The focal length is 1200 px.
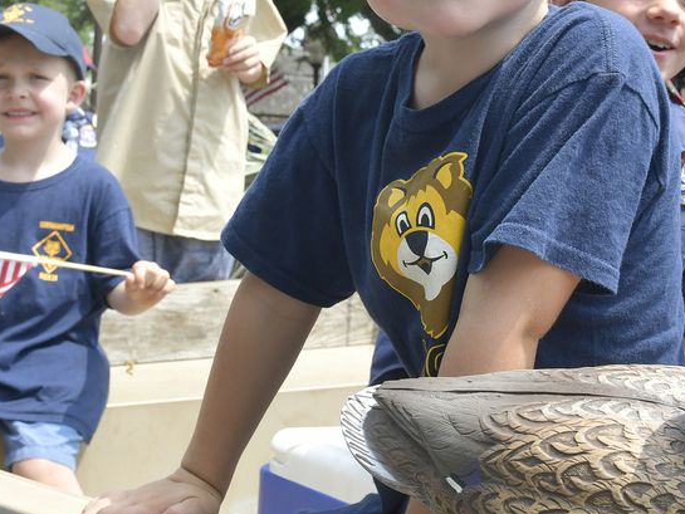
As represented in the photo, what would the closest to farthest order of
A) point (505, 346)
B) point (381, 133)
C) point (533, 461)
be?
1. point (533, 461)
2. point (505, 346)
3. point (381, 133)

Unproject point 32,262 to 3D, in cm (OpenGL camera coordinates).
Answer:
(-71, -1, -287)

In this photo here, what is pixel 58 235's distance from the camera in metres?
3.14

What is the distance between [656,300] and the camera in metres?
1.47

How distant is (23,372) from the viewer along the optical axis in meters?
3.05

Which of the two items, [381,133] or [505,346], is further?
[381,133]

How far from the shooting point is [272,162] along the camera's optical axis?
1.85m

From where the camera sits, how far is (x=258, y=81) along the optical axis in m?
4.16

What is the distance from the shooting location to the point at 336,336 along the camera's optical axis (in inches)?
157

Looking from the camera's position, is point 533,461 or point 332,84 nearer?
point 533,461

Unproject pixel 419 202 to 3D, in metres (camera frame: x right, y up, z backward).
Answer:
(0.10, 0.07, -1.52)

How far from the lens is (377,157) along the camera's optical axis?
64.9 inches

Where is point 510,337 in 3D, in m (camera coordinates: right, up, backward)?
(0.19, -0.09, -1.32)

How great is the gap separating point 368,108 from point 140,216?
2.46 meters

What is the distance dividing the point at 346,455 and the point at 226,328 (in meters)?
0.69

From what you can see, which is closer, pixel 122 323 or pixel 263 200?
pixel 263 200

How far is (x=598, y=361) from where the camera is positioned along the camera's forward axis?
145cm

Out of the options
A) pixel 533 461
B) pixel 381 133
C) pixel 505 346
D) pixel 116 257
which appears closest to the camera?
pixel 533 461

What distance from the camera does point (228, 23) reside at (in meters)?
4.02

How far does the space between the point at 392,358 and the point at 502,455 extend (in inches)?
30.9

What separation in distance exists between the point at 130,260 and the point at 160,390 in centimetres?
44

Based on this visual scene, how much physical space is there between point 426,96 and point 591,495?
74 cm

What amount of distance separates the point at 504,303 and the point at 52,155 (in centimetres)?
218
